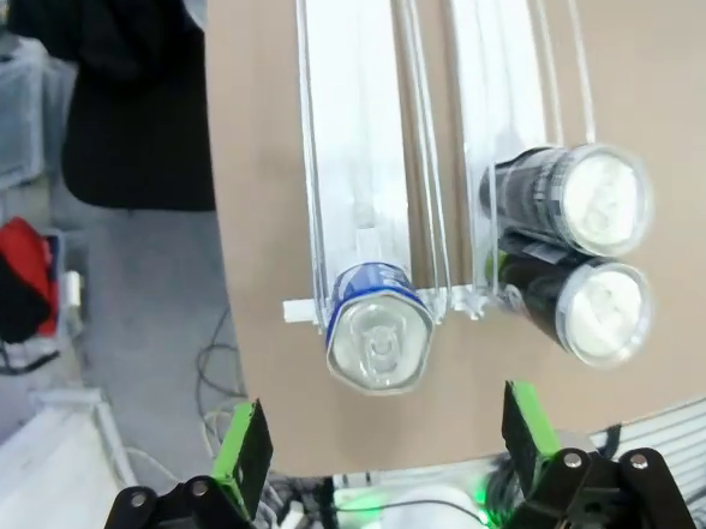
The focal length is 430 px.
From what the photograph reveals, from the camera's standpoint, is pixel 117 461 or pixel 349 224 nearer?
pixel 349 224

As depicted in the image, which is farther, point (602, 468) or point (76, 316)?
point (76, 316)

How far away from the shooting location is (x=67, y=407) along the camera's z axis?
4.330ft

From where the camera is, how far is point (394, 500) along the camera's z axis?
50.0 centimetres

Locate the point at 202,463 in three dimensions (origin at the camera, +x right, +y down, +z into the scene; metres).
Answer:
(-0.540, 0.697, 1.362)

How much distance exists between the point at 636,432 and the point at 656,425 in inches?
1.54

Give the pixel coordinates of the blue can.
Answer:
[377,336]

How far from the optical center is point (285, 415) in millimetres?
356

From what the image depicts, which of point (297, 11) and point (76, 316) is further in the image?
point (76, 316)

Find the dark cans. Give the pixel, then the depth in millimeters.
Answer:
[575,199], 185 millimeters

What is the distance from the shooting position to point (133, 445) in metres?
1.36

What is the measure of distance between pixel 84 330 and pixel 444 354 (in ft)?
4.56

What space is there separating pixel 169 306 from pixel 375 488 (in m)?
0.99

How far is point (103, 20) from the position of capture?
0.59m

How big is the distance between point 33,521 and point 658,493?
1.43 metres

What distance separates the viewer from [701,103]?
0.31 meters

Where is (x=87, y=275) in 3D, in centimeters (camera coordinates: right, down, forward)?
(-89.1, 2.8, 126.9)

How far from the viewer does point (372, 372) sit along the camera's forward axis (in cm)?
19.7

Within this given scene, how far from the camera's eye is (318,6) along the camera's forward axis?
302 mm
